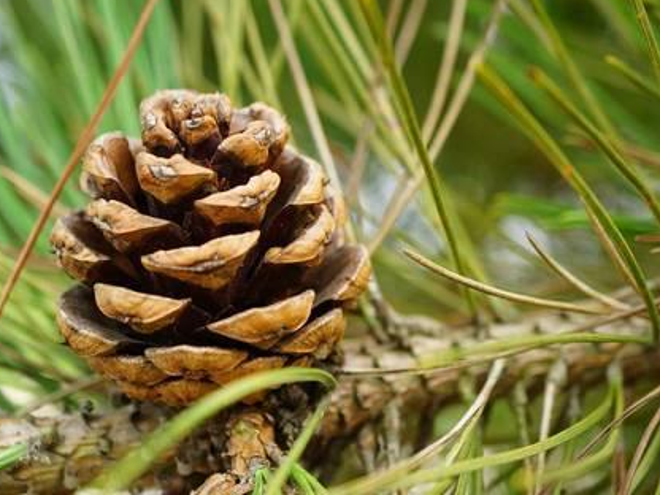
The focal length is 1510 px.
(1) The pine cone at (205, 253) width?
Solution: about 2.1 inches
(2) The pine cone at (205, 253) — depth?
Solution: about 9.9 inches
